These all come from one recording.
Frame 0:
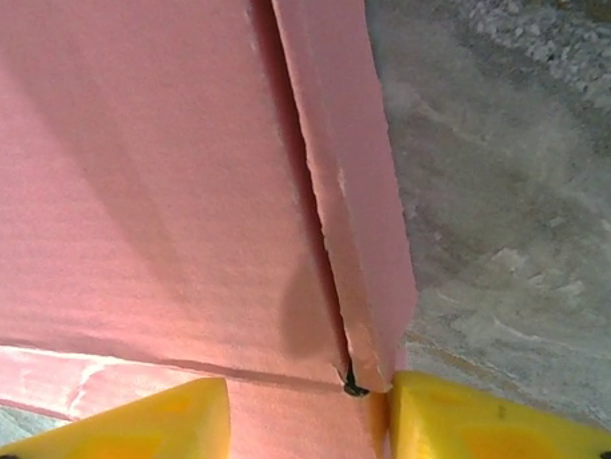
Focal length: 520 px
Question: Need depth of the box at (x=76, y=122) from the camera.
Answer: 9.7 cm

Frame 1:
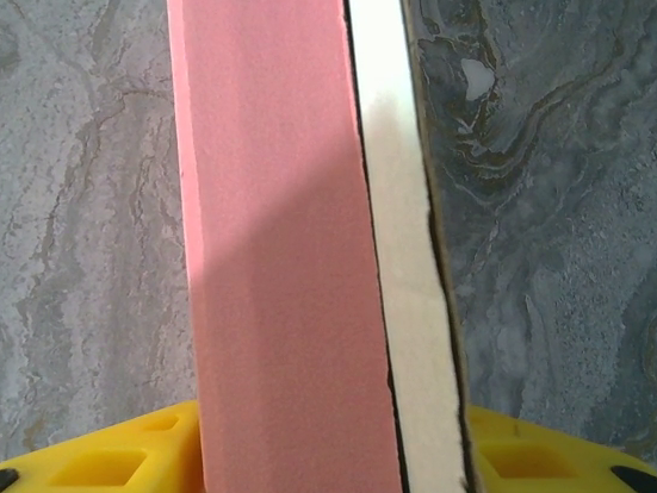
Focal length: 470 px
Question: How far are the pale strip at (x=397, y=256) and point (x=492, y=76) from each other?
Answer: 20.7 cm

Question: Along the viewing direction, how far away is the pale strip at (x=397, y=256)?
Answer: 6.1 cm

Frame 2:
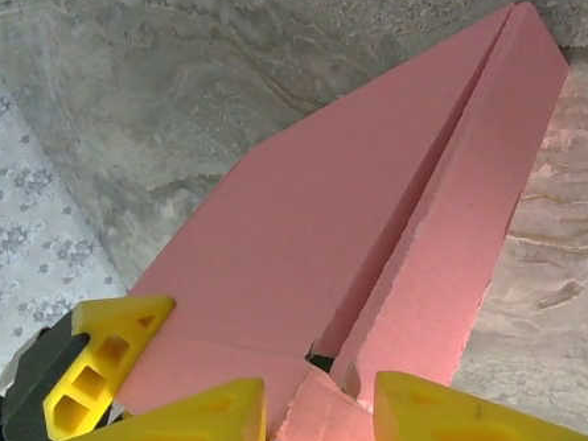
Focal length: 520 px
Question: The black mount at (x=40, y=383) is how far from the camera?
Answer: 17.9 cm

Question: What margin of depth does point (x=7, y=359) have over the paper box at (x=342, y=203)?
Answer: 54.2 cm

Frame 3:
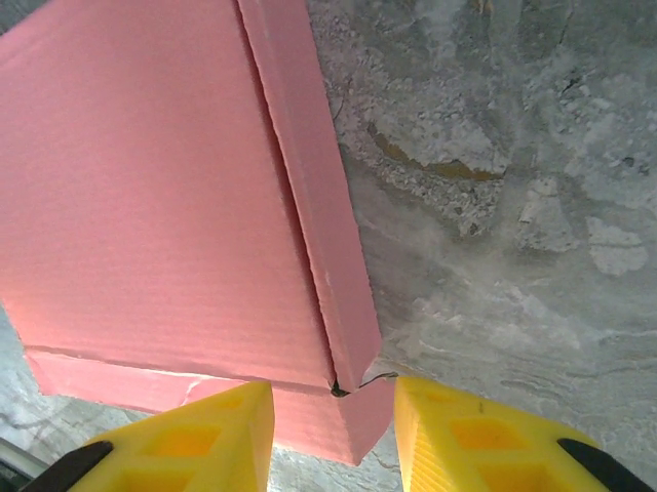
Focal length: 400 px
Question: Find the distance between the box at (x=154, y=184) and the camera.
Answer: 12.4 cm

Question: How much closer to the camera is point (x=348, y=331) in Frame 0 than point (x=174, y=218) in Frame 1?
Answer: 10.0 cm

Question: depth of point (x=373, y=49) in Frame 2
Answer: 21.7 cm

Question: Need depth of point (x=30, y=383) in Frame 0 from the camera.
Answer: 14.9 cm

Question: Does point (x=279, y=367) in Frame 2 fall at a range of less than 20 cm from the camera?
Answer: yes

